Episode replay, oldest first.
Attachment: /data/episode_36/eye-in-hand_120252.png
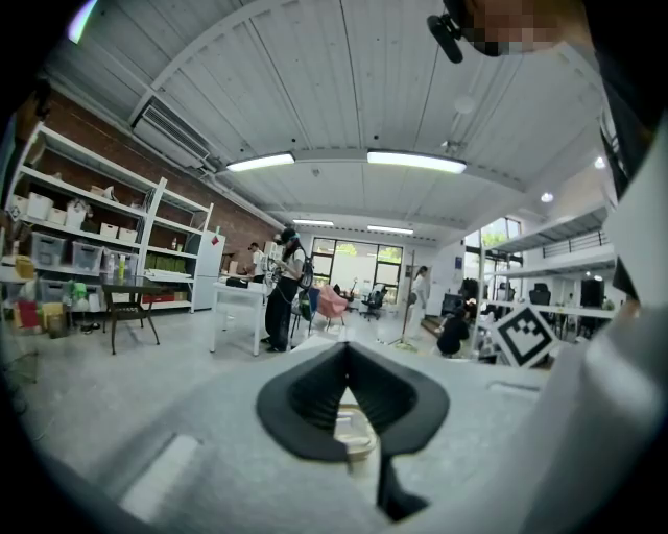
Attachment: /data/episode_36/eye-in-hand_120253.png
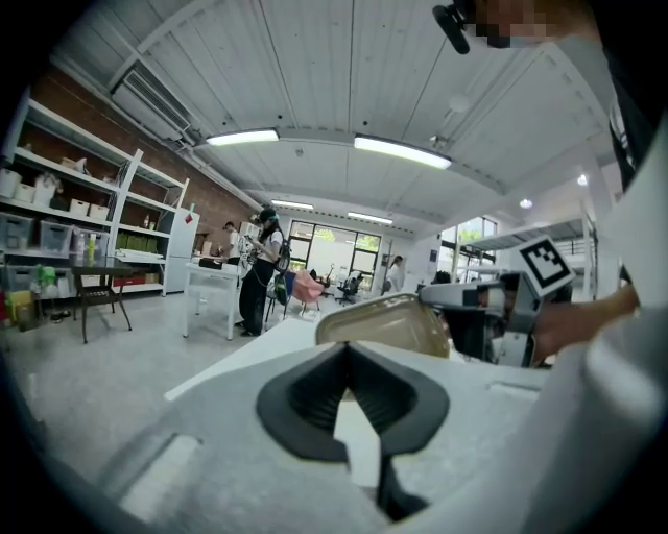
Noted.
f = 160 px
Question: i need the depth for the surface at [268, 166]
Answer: 286 centimetres

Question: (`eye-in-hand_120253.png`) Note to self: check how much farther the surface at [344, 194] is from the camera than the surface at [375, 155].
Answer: 154 centimetres

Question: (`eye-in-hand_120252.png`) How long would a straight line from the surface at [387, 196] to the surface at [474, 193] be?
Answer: 170 centimetres

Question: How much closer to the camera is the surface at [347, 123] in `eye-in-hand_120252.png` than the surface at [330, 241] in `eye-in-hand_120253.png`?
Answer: 316 centimetres

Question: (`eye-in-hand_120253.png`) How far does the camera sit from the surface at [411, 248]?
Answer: 495 centimetres

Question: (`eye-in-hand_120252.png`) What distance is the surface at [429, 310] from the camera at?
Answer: 457 centimetres

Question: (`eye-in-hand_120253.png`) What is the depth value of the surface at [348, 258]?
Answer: 469 centimetres

